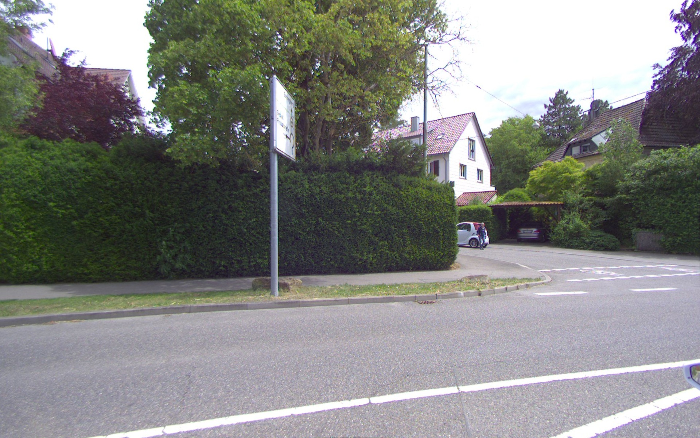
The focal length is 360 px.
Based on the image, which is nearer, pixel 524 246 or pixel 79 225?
pixel 79 225

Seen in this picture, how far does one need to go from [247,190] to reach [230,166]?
3.82 ft

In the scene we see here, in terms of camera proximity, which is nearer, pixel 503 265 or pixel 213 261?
pixel 213 261

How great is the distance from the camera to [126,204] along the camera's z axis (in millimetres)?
10051

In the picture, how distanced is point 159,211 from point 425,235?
8.36 meters

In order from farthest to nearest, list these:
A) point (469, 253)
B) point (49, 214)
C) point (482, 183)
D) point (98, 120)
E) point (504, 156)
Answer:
1. point (504, 156)
2. point (482, 183)
3. point (469, 253)
4. point (98, 120)
5. point (49, 214)

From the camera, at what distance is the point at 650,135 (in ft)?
86.8

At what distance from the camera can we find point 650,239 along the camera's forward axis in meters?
19.8

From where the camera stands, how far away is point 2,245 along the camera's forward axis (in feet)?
30.7

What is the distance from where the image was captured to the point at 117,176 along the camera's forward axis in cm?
1000

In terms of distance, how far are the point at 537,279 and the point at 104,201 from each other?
12350 millimetres

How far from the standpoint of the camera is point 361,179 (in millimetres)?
11895

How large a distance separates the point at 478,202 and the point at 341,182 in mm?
16254

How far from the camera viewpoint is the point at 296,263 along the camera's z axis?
11316 mm

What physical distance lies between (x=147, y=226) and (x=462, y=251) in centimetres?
1341

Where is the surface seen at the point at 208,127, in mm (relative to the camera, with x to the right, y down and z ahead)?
(-3616, -2251, 8982)

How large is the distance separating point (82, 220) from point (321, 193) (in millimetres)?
6642

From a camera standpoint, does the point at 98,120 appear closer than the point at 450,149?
Yes

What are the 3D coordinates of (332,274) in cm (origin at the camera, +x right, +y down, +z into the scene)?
(-63, 158, 1115)

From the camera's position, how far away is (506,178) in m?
54.0

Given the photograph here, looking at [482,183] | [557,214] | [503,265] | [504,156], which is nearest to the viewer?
[503,265]

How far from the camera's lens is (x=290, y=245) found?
1127 cm

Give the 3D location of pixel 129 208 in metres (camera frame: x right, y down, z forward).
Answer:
(-6.22, -0.34, 10.03)
